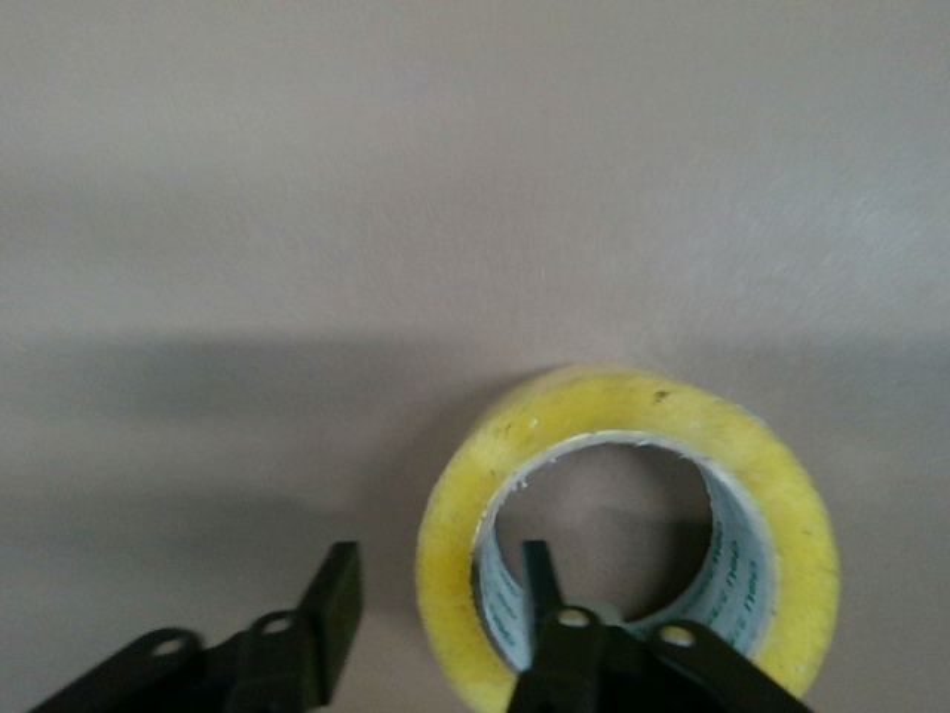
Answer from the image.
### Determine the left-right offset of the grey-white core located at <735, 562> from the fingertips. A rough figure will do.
Close to 0.09 metres right.

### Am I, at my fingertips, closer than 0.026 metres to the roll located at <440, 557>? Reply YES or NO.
YES

